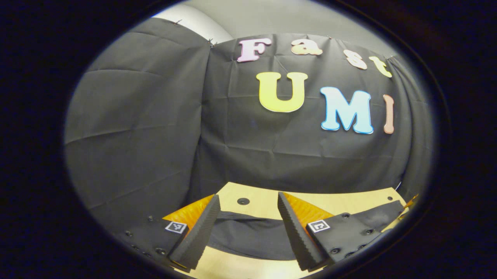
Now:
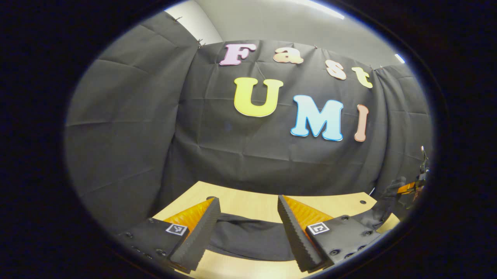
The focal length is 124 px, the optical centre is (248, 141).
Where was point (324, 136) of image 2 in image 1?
[355, 130]
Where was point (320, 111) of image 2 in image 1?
[348, 102]
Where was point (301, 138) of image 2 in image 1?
[333, 132]
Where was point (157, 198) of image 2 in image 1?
[185, 201]
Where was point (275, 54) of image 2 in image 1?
[292, 46]
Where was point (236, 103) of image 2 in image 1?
[262, 99]
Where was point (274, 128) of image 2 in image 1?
[304, 123]
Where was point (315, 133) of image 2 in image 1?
[346, 127]
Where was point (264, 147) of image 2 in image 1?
[295, 143]
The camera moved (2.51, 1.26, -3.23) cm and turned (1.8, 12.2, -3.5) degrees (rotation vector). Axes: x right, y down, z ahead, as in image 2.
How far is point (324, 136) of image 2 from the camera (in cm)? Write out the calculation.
Same point in image 1: (355, 130)
Lens distortion: too large to triangulate
Depth by eye ≈ 71.8 cm
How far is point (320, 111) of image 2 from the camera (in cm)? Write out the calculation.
Same point in image 1: (348, 102)
Lens distortion: too large to triangulate
Depth by eye ≈ 73.1 cm
